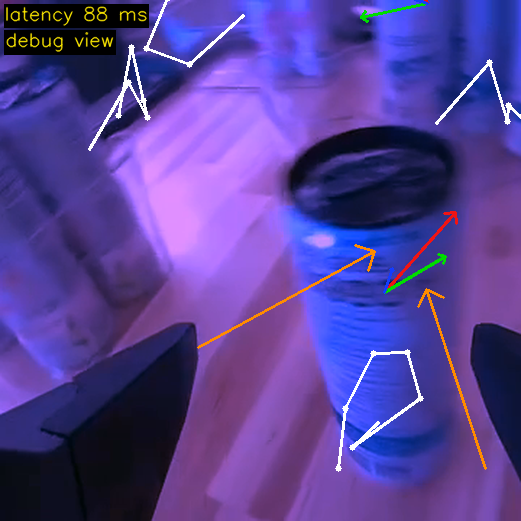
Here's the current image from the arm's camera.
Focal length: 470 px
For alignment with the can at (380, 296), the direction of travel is right.
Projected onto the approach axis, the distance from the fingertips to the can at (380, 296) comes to 3.2 centimetres.
